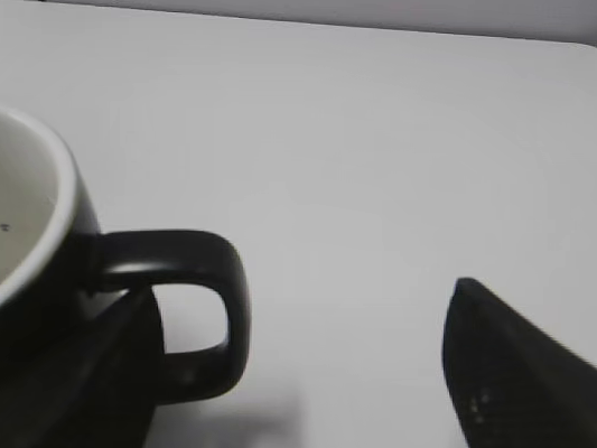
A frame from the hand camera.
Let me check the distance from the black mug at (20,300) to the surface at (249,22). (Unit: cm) roughly 30.8 centimetres
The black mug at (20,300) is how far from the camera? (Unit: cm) I'd say 8.6 centimetres.
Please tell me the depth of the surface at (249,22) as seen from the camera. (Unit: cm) Depth: 35.8 centimetres.
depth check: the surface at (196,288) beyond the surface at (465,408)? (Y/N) Y
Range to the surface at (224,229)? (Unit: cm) Approximately 22.2 centimetres.
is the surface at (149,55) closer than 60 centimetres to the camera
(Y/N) Y
